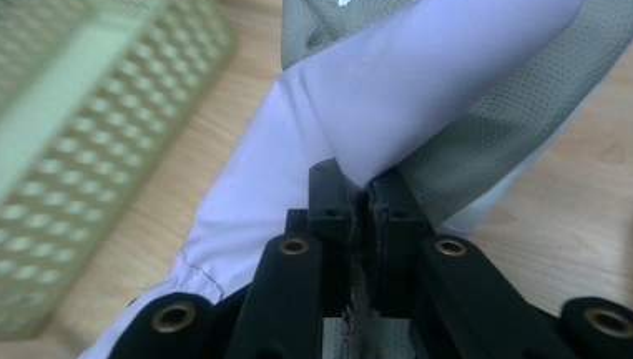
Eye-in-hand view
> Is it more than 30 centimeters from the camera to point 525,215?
No.
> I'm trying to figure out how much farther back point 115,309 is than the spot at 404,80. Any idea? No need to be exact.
16 centimeters, approximately.
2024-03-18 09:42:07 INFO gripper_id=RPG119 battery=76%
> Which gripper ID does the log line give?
RPG119
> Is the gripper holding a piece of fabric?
Yes, the gripper's jaws are pinching some fabric.
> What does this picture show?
A black gripper pinches a pale lavender and grey cloth item above a wood-patterned surface, with a light green perforated basket at the left.
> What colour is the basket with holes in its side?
Light green
